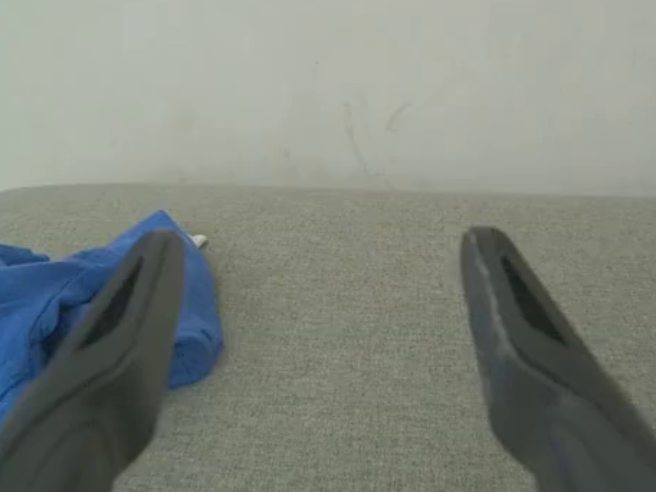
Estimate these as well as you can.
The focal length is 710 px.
* **sensor-to-surface at (x=258, y=9) distance (centimeters):** 53
* **the surface at (x=192, y=432) to the surface at (x=258, y=9) straight line (centimeters):** 34
* **estimated depth of the surface at (x=192, y=432) (centimeters):** 30
* **the surface at (x=446, y=298) depth estimate (centimeters):** 35
* **closer: the surface at (x=38, y=146) or the surface at (x=374, y=455):** surface at (x=374, y=455)
* **the surface at (x=604, y=72) camera depth (centimeters):** 51
